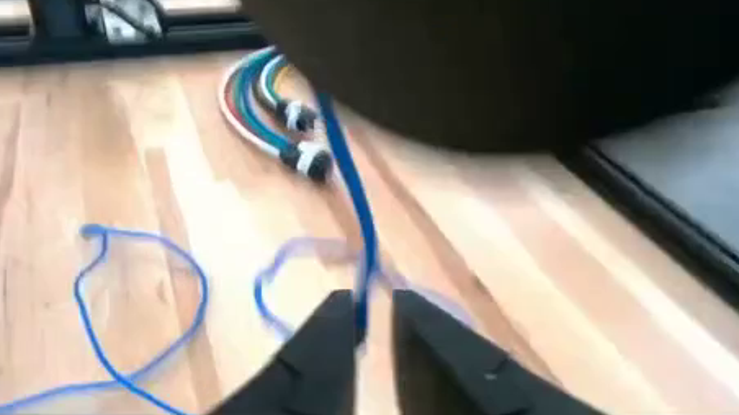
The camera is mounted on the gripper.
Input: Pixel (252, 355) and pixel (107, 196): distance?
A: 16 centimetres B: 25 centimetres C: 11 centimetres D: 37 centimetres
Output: A
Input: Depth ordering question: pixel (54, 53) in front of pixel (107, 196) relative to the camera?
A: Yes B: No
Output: B
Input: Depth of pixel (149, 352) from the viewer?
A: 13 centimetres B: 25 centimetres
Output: B
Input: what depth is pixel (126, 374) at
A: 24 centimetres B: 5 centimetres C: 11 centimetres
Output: A
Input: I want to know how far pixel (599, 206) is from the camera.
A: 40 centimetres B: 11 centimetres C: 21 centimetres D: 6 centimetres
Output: A
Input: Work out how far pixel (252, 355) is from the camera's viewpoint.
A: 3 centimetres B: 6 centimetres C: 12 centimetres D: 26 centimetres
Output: D
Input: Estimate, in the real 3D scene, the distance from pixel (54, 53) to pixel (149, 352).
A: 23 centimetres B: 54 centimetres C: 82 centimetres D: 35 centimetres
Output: D
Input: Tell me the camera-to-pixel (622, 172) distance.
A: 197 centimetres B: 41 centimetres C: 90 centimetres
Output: B
